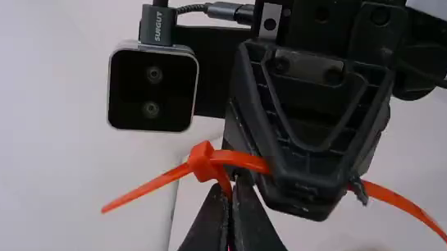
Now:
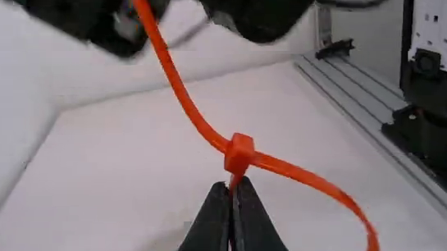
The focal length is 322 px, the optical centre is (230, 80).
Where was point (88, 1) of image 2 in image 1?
moved
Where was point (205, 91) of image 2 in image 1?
hidden
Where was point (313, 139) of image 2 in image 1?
[440, 131]
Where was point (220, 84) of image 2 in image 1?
hidden
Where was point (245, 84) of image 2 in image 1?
hidden
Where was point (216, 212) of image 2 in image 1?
on the gripper
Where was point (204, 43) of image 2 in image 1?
hidden
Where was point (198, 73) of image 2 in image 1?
hidden
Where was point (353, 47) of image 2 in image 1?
out of view
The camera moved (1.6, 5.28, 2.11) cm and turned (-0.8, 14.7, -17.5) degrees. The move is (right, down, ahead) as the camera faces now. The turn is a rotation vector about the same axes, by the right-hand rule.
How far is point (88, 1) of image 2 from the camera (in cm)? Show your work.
In image 1: it moved, so can't triangulate
Depth ≈ 13.7 cm
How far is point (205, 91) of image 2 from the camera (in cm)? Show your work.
In image 1: hidden, so can't triangulate
Depth ≈ 87.5 cm
